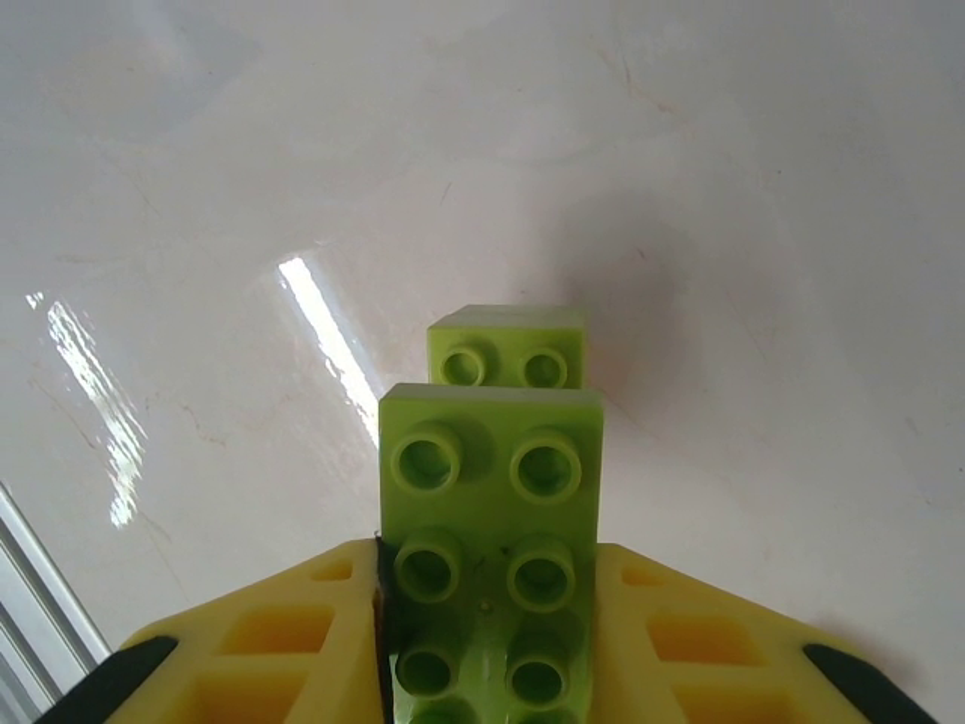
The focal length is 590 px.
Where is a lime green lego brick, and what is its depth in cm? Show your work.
Pixel: (493, 346)
Opposite edges: (428, 343), (583, 348)
Apparent size = √((583 − 428)² + (348 − 343)²) = 155 px
Actual size ≈ 3.2 cm
Distance = focal length × actual size ÷ apparent size = 590 × 3.2 ÷ 155 = 12.2 cm
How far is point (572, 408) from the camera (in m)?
0.081
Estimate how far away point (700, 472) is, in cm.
19.3
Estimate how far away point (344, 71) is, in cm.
18.8
